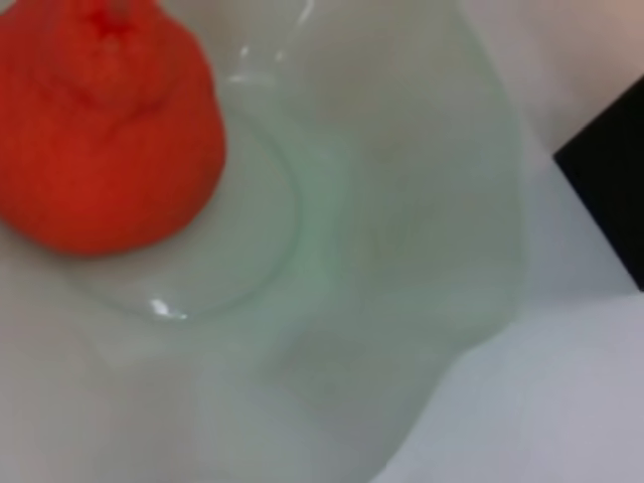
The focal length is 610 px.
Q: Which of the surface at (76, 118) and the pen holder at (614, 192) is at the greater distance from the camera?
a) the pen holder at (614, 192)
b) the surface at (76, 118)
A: a
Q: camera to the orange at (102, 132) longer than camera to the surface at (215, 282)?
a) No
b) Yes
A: a
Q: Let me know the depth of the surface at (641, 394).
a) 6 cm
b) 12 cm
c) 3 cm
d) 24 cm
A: d
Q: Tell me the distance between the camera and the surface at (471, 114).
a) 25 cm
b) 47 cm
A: a
